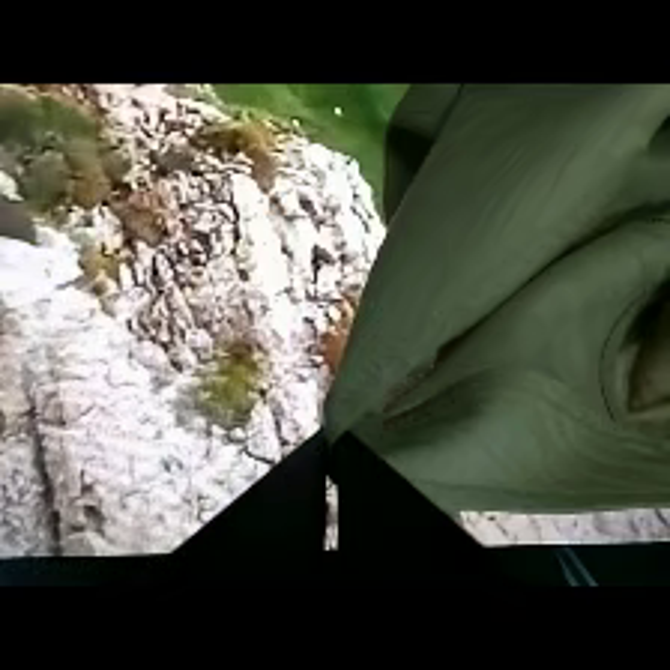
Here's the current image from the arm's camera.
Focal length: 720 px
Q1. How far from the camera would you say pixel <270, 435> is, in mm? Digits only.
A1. 264

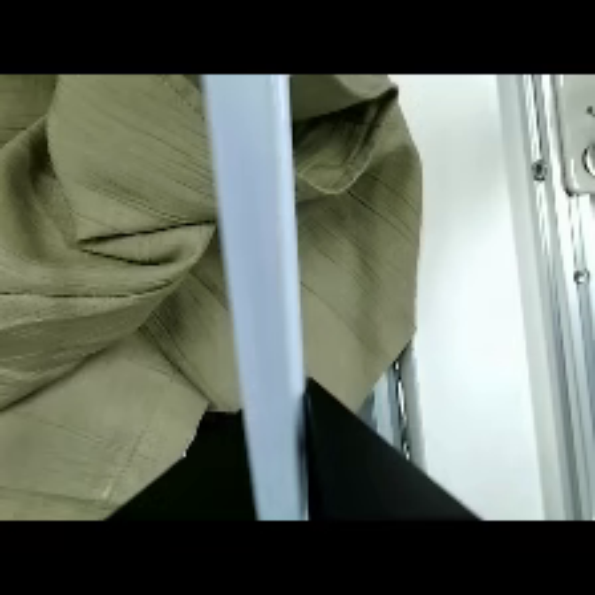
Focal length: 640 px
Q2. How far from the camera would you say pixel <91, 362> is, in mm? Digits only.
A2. 231

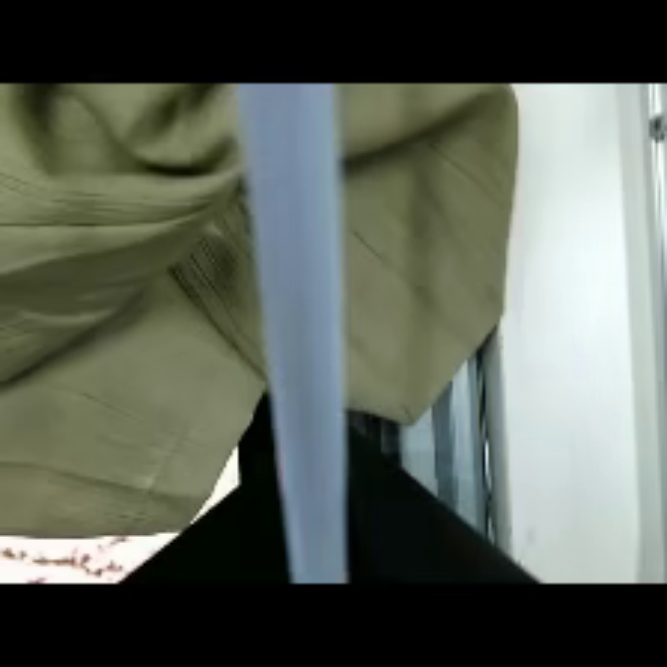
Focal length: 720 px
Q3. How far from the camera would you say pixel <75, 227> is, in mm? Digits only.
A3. 194

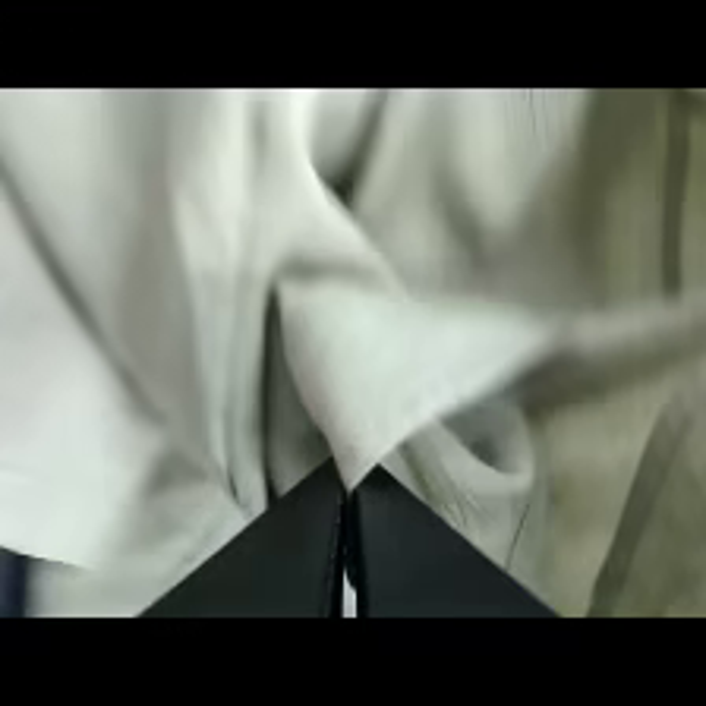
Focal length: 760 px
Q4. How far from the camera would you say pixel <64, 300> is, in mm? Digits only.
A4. 162

